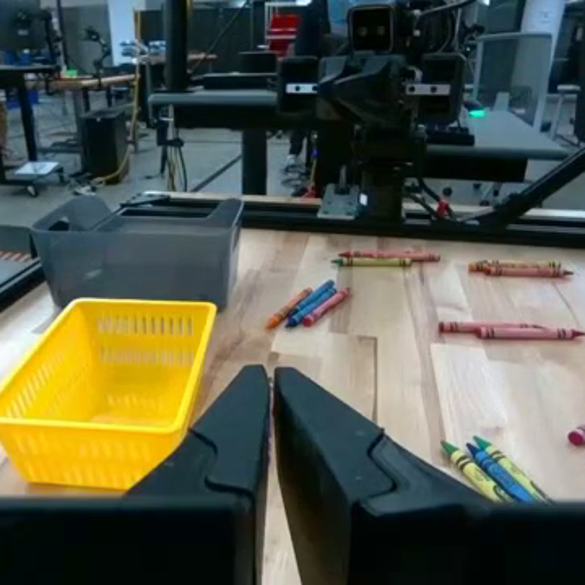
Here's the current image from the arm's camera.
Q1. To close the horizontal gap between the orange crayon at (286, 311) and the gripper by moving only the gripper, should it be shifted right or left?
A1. right

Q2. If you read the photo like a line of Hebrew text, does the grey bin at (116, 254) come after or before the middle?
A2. after

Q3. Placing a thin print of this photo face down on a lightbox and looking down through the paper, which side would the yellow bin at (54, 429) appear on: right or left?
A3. right

